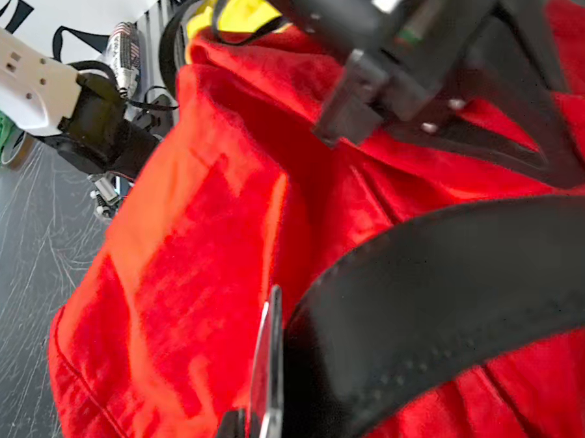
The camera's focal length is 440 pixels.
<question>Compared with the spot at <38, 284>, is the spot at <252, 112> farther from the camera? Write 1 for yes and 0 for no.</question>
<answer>0</answer>
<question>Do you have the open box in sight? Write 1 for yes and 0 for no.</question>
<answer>0</answer>
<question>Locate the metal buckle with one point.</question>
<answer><267, 396></answer>
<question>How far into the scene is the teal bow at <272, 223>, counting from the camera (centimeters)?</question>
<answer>I'd need a view that shows the teal bow, and this one doesn't.</answer>
